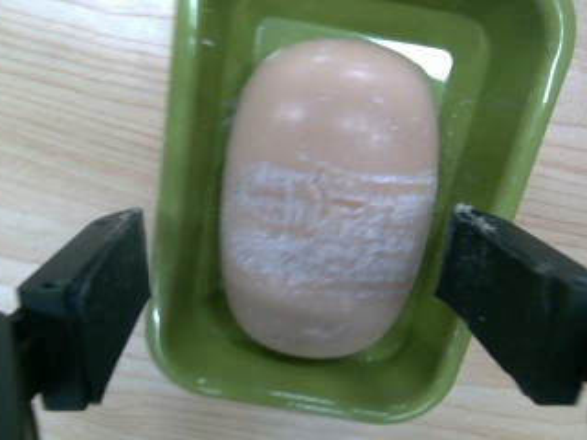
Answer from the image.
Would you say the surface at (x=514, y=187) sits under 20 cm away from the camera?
yep
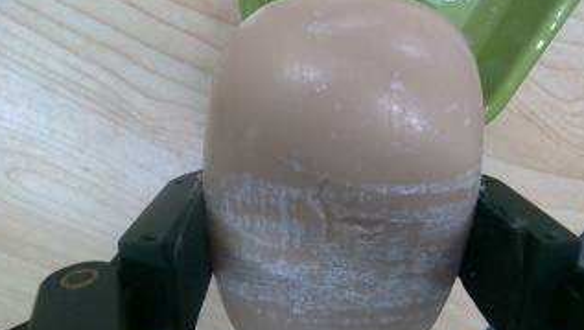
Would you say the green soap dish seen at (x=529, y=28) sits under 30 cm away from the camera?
yep
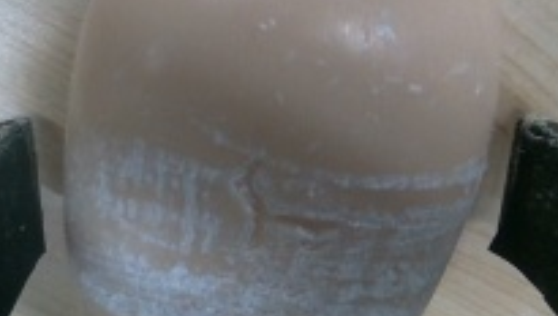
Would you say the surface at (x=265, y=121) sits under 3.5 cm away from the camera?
nope
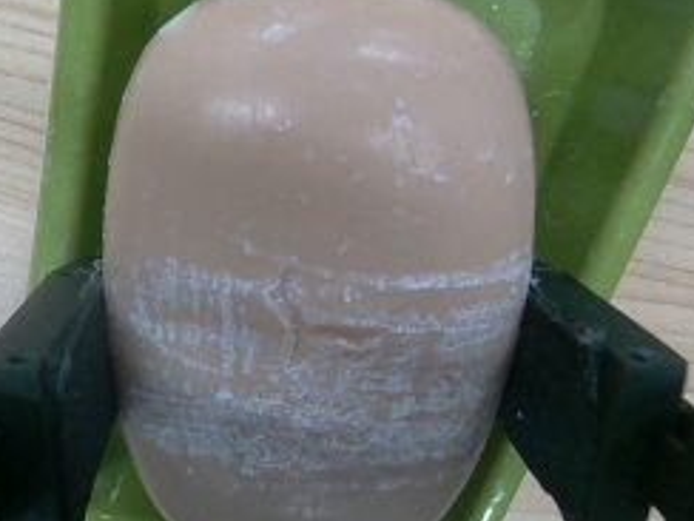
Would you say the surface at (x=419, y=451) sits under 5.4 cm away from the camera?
nope
